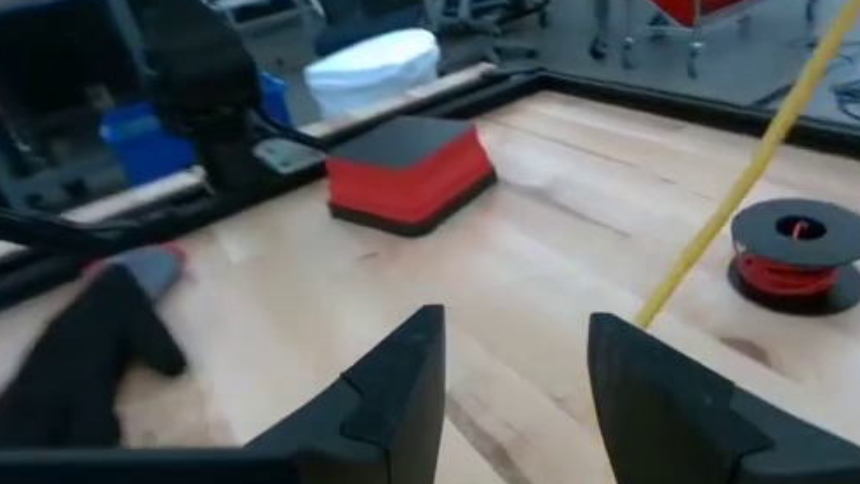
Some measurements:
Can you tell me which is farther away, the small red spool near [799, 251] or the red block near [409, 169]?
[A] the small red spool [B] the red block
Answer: B
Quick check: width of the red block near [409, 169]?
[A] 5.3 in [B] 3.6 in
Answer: A
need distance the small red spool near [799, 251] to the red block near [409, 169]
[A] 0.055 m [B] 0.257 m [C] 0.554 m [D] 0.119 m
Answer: B
